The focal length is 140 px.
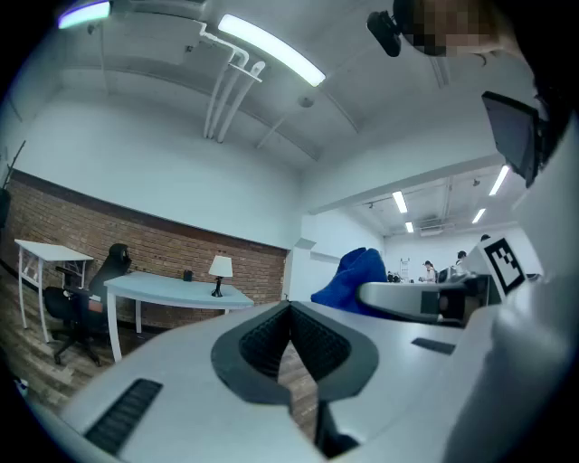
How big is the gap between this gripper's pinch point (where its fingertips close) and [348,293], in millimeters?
56

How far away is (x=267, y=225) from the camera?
86.11 inches

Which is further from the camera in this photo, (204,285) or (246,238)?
(246,238)

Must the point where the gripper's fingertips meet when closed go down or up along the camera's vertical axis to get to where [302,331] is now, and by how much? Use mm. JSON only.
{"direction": "down", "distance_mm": 19}

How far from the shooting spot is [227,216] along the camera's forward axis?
1807mm

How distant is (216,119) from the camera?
1466 mm

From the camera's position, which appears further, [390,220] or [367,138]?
[390,220]

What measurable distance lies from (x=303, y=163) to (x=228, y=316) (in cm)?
304.8

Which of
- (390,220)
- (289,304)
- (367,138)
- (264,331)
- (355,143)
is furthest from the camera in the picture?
(390,220)

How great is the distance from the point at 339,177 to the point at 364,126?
1.098 metres

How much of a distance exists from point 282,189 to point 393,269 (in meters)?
6.138

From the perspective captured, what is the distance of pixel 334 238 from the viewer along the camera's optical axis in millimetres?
3283

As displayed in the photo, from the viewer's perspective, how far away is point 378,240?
5.597 m

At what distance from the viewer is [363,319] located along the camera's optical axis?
0.230 ft

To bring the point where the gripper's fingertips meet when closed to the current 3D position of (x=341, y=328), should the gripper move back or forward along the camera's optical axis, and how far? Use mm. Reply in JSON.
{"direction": "back", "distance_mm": 47}

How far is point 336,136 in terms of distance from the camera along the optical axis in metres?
2.129

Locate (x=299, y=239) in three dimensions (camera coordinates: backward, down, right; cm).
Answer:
(-232.2, 11.6, 18.3)

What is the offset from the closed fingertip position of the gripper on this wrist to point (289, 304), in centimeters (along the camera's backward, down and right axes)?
(0.7, 0.5, -0.8)

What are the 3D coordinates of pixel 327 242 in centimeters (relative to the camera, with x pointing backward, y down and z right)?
(-306.8, 23.9, 86.9)

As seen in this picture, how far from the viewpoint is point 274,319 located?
8.5cm

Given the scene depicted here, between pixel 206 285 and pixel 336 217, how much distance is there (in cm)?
319.5

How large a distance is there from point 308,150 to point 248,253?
2.174 m

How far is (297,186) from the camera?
2766mm

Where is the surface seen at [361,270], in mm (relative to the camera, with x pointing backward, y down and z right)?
(-132, 41, 77)

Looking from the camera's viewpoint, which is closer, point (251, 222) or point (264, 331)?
point (264, 331)

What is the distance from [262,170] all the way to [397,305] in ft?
8.358

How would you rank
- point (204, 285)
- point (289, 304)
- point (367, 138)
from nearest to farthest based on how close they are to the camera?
1. point (289, 304)
2. point (204, 285)
3. point (367, 138)
